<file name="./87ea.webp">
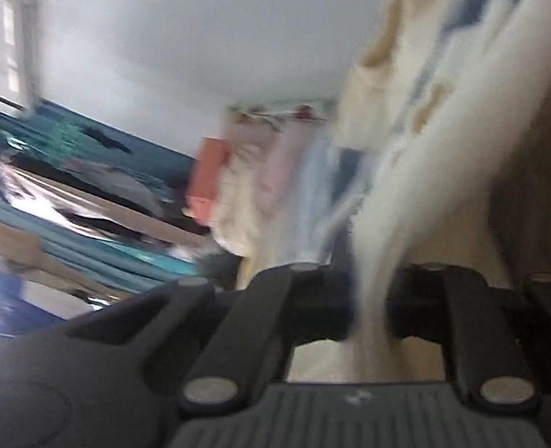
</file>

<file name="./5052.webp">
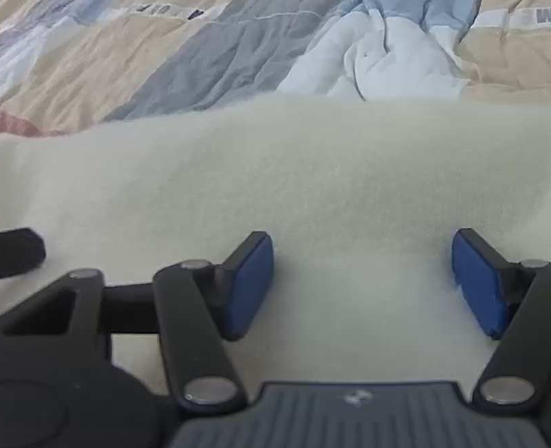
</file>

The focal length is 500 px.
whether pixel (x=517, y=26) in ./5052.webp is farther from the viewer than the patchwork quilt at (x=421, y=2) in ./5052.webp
No
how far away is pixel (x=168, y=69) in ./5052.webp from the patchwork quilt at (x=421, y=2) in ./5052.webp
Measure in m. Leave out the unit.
0.2
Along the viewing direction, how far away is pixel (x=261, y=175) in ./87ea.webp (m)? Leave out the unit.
2.0
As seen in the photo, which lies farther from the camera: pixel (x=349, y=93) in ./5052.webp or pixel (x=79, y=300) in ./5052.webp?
pixel (x=349, y=93) in ./5052.webp
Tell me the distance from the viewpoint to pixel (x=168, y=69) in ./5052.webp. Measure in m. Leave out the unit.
0.4
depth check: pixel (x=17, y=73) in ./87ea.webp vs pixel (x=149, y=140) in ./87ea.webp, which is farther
pixel (x=149, y=140) in ./87ea.webp
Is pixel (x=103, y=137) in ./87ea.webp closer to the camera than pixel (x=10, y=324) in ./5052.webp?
No
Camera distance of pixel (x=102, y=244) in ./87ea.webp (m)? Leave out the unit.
1.9
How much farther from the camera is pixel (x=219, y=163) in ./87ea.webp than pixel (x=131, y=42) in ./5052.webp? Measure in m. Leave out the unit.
1.7
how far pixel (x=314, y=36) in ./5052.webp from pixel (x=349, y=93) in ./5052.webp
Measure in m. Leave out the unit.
0.1
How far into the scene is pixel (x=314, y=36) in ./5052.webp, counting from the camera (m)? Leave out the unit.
0.4
